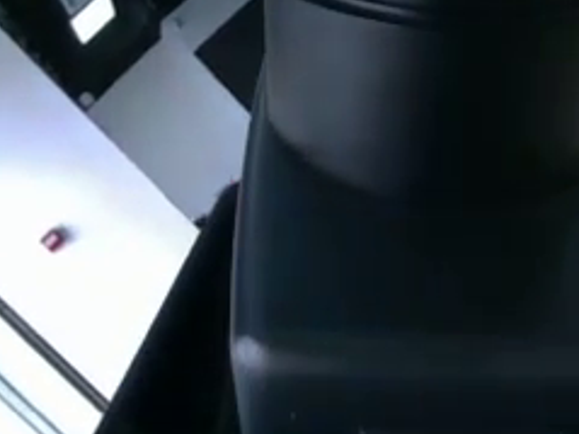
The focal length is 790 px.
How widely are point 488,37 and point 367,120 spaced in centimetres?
1.3

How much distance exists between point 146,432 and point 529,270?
0.134ft

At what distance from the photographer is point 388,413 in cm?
6.4

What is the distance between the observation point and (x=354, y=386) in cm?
6.3

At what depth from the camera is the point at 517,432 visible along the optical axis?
0.065 meters

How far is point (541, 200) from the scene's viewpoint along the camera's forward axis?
0.074 m

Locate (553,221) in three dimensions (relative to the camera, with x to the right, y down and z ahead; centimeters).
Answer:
(2.4, 0.0, 7.2)

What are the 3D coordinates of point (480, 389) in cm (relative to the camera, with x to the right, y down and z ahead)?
(1.5, 1.4, 6.2)

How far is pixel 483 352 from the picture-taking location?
62 mm

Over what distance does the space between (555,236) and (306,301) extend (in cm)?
2.4

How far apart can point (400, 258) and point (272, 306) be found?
0.012 meters

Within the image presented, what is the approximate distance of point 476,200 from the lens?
0.240 feet

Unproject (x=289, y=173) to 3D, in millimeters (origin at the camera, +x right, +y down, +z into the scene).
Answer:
(0, -4, 77)

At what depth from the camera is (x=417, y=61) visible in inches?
2.64

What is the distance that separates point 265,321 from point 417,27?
0.027 meters

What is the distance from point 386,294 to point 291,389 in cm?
1.1

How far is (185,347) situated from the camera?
0.089 m

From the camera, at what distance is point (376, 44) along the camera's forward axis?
0.221 feet
